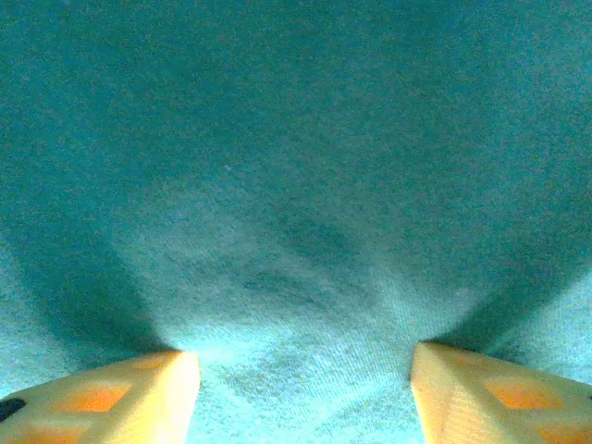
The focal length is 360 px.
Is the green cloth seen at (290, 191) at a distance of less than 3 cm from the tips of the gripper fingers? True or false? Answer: False.
